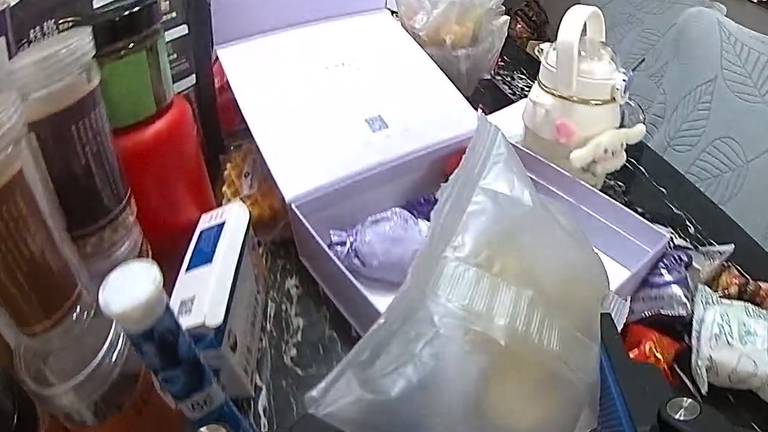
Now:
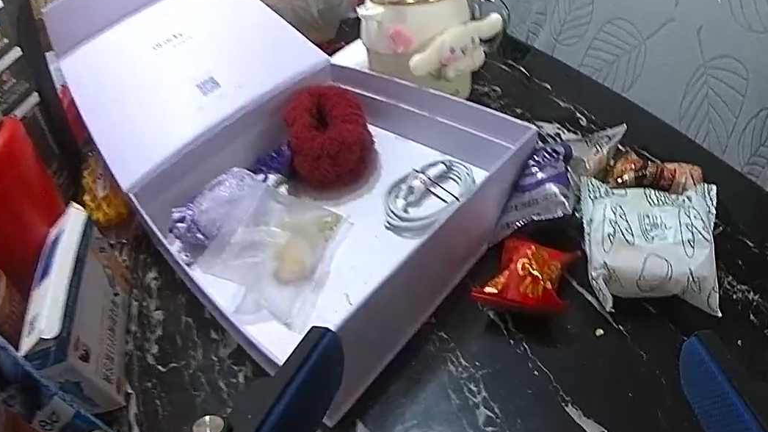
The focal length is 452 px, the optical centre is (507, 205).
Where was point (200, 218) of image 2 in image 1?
[360, 247]
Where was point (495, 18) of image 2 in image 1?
[641, 127]
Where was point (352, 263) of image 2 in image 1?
hidden
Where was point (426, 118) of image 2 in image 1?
[573, 205]
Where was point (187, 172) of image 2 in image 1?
[348, 199]
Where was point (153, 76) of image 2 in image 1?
[320, 97]
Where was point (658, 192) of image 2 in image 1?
[755, 307]
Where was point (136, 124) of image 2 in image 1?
[302, 140]
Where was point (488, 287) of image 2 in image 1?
hidden
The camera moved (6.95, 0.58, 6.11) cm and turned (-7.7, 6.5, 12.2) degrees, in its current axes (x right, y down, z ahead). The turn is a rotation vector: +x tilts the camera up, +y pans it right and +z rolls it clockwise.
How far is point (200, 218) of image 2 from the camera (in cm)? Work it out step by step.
Same point in image 1: (360, 247)
Lens distortion: too large to triangulate
Depth ≈ 25.9 cm
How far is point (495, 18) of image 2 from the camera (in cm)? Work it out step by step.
Same point in image 1: (641, 127)
Lens distortion: too large to triangulate
Depth ≈ 36.5 cm
